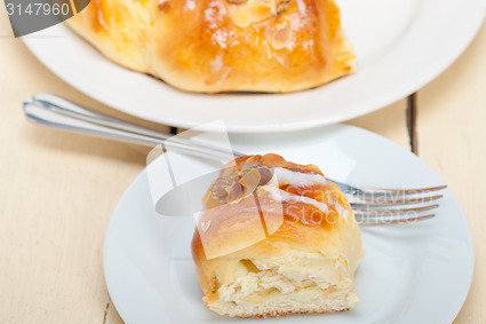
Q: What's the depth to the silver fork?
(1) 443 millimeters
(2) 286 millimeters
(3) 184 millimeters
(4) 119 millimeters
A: 1
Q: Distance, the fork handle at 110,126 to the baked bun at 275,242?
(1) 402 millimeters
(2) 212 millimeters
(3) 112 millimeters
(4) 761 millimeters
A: 3
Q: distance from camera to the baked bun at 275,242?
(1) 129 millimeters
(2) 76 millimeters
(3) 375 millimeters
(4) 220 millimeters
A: 3
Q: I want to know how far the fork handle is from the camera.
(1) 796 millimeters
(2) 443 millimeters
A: 2
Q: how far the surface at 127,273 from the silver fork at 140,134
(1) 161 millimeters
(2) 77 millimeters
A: 2
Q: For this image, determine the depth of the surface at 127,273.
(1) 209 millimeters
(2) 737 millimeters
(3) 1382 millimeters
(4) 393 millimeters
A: 4
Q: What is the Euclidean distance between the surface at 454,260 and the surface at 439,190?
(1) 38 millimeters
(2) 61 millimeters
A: 1
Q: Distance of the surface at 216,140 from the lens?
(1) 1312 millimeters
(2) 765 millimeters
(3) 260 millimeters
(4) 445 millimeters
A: 4
